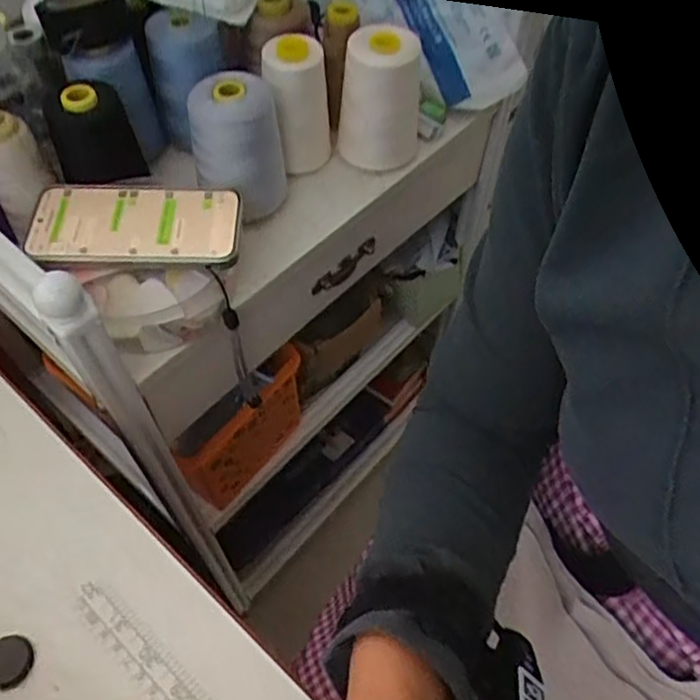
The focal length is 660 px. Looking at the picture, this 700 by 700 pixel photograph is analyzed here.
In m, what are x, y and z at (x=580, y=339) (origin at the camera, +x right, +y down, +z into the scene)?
(0.097, -0.005, 0.278)

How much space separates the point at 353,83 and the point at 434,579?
0.42 meters

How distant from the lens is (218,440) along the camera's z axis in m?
0.63

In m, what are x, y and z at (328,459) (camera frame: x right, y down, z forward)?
(-0.034, 0.174, 1.053)

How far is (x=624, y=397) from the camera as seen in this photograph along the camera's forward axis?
274 millimetres

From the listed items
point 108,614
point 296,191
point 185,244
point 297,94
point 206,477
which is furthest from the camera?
point 206,477

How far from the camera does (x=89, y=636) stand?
0.35 metres

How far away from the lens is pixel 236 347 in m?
0.53

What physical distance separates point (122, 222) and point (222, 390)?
17.4cm

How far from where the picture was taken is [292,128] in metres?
0.55

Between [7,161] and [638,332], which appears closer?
[638,332]

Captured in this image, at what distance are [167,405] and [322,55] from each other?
1.017ft

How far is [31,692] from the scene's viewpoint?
33.8 centimetres

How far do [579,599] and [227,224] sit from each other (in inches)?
13.87

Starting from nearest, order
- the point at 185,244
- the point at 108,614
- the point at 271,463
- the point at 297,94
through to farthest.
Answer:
the point at 108,614, the point at 185,244, the point at 297,94, the point at 271,463

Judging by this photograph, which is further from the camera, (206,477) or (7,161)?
(206,477)

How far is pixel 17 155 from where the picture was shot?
0.48 metres

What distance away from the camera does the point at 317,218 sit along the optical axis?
56.8cm

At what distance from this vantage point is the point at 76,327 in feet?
1.29

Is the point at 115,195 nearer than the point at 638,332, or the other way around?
the point at 638,332

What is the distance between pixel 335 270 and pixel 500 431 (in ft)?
0.93

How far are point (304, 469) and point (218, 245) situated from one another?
0.62 m

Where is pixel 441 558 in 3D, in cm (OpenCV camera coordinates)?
(4.5, 10.3, 32.5)
